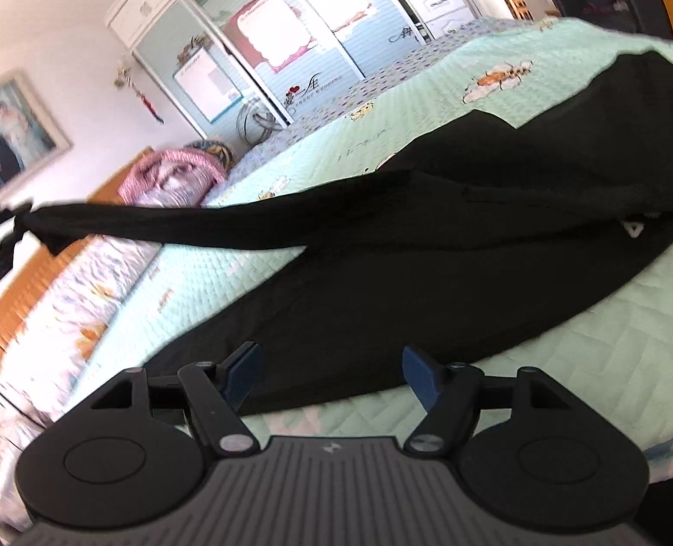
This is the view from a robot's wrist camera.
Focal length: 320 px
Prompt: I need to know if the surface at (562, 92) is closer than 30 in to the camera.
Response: Yes

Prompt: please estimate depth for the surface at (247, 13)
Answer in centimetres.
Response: Around 186 cm

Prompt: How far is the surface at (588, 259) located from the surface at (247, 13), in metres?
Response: Around 2.77 m

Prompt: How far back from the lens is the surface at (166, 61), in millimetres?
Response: Around 2135 mm

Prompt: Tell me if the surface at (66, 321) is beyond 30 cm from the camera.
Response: Yes

